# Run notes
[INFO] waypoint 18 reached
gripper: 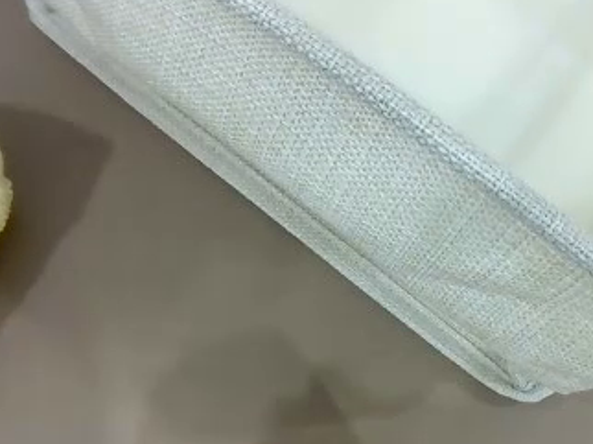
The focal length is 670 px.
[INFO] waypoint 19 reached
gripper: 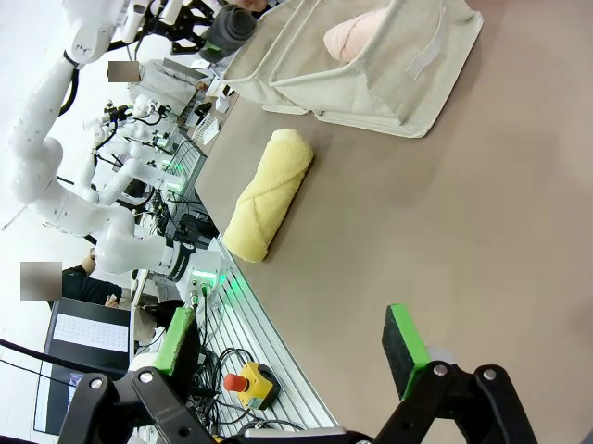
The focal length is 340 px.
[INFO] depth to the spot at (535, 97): 26.0 cm
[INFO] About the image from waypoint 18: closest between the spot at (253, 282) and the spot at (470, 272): the spot at (470, 272)
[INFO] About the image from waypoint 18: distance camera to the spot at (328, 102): 14.6 cm
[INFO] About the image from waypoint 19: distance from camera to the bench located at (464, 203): 30.3 cm
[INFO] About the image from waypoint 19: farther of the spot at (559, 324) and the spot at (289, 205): the spot at (289, 205)
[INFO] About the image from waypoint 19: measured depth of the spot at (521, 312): 22.3 cm
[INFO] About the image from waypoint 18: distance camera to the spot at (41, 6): 24.3 cm
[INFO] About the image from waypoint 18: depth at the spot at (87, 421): 23.3 cm
